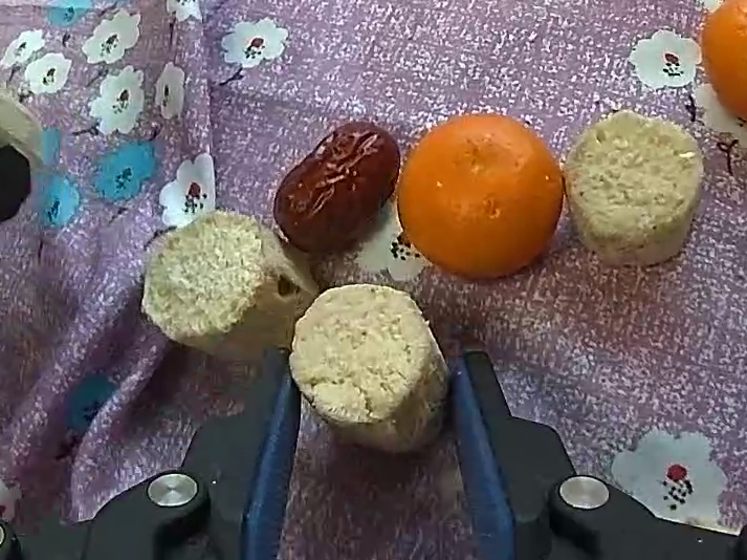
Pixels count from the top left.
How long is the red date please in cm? Lengthwise, the red date comes in at around 3.3 centimeters.
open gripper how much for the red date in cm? The red date is approximately 2.1 centimeters in width.
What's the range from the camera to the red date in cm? The red date sits 13.7 centimeters from the camera.
